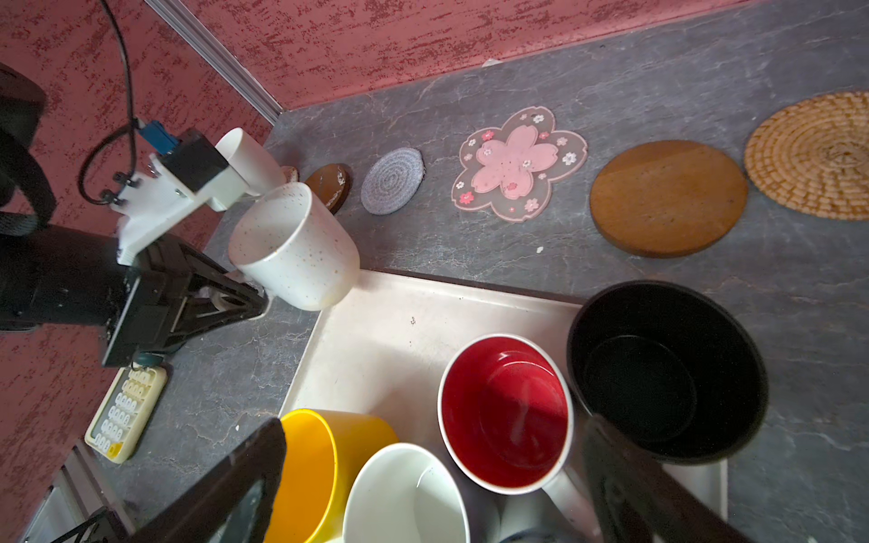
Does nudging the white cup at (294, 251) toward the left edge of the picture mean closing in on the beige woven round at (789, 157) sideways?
no

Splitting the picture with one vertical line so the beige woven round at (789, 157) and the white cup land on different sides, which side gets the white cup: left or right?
left

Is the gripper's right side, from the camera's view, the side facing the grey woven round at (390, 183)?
no

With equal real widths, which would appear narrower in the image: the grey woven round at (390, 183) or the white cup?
the grey woven round

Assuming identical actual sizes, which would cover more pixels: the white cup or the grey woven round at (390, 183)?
the white cup

